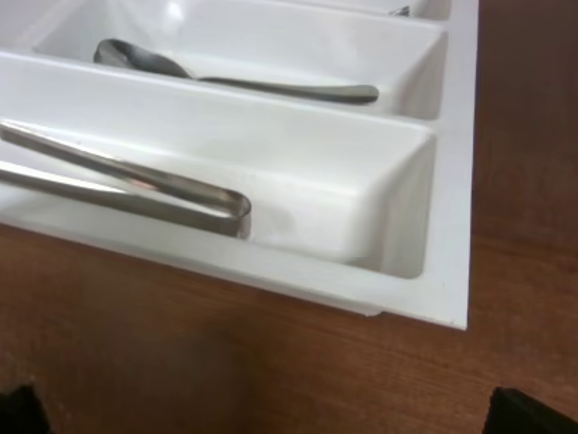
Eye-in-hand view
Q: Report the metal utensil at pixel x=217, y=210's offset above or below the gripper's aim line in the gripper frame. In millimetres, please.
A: 22 mm down
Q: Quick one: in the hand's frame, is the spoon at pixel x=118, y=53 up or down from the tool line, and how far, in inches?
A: 2.1 in up
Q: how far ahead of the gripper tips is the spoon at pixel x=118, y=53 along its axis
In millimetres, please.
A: 264 mm
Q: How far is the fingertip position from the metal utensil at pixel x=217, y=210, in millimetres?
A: 173 mm
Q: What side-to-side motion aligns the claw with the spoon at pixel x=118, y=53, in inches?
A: 3.8 in to the left
